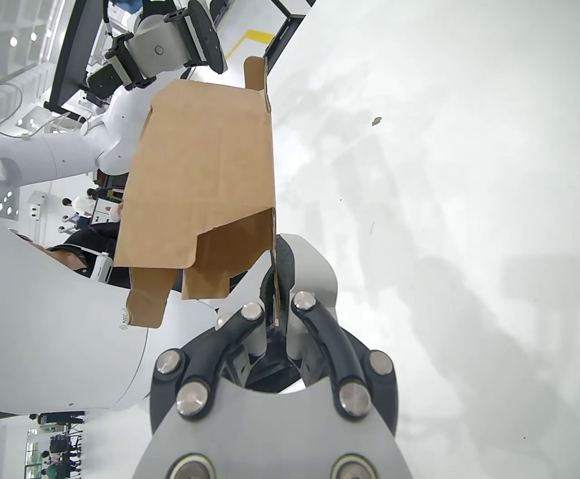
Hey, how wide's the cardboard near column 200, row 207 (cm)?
Around 7.4 cm
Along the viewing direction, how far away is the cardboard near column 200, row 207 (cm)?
Around 11.0 cm
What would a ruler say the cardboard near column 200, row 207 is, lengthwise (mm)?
Around 155 mm
